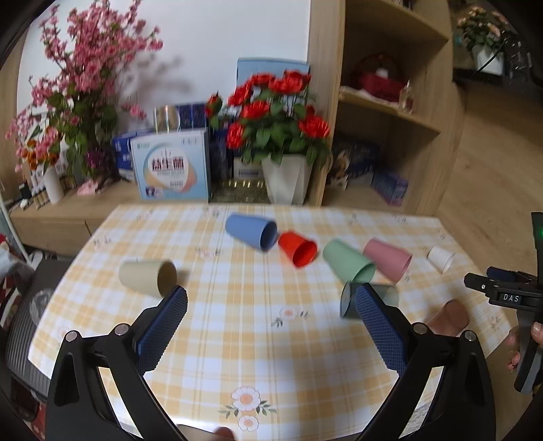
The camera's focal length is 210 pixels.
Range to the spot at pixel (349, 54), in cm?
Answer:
Somewhere near 58.7 centimeters.
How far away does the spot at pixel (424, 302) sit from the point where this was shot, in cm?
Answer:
The depth is 34.6 centimeters.
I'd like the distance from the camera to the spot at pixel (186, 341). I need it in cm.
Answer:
The camera is 27.2 centimeters from the spot at pixel (186, 341).
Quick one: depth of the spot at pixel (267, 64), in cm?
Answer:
I'd estimate 60.7 centimeters.
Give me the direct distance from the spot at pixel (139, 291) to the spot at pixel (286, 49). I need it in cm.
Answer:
I get 94.3 centimeters.
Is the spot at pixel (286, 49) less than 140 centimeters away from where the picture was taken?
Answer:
Yep.
